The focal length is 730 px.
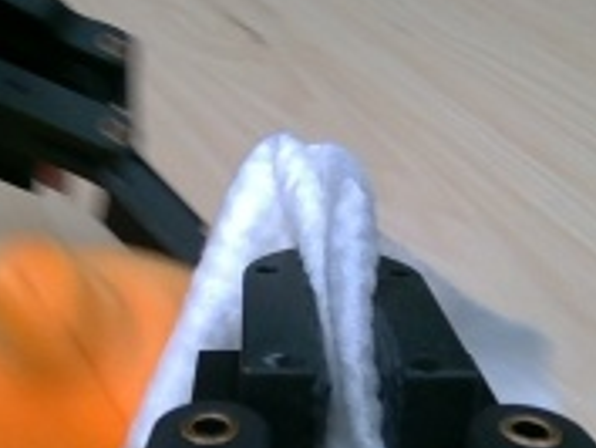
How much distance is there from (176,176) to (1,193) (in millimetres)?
78

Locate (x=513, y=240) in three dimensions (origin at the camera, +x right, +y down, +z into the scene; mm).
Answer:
(88, 7, 307)

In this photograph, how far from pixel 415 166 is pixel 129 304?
0.24m

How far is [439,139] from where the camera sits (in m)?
0.36

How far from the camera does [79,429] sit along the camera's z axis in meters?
0.10

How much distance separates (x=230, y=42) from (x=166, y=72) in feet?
0.16

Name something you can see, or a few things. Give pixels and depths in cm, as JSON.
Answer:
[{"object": "white wipe", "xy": [298, 213], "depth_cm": 11.7}]

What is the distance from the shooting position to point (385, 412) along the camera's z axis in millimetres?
82

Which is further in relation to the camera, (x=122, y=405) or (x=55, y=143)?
(x=55, y=143)

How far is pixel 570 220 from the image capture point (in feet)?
1.04

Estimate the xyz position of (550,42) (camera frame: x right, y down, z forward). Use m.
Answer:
(0.146, -0.106, 0.441)

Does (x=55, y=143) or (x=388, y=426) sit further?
(x=55, y=143)

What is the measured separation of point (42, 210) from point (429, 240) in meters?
0.16

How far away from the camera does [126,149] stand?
0.16 metres

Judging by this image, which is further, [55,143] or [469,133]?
[469,133]

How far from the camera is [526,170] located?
345mm

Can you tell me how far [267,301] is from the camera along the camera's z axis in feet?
0.29

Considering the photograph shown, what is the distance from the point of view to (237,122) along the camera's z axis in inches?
14.36
